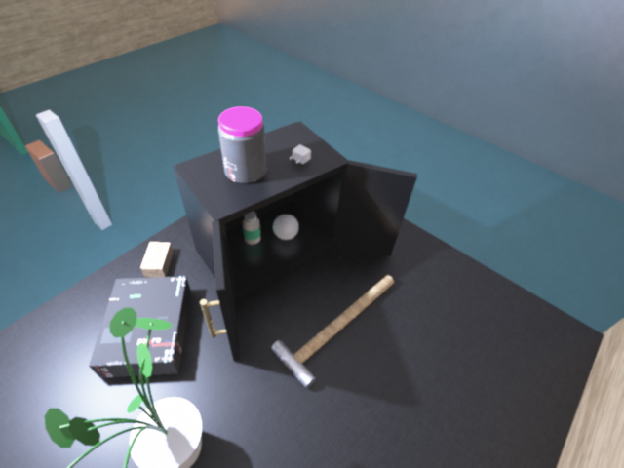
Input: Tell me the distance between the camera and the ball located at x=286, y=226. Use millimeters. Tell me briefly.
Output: Approximately 968 millimeters.
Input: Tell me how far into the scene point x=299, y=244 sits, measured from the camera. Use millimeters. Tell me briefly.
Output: 1008 millimeters from the camera.
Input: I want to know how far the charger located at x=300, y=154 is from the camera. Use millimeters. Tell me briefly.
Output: Estimated at 805 millimeters.
